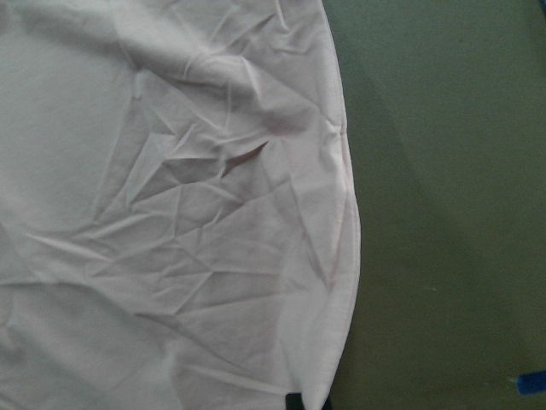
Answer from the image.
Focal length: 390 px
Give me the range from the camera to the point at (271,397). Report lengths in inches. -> I'd say 8.3 in.
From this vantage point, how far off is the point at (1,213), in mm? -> 229 mm, roughly.
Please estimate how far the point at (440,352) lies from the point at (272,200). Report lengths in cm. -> Around 11.6 cm, point to point.
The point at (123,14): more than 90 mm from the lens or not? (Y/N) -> Y.
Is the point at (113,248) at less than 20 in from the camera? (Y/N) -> Y.
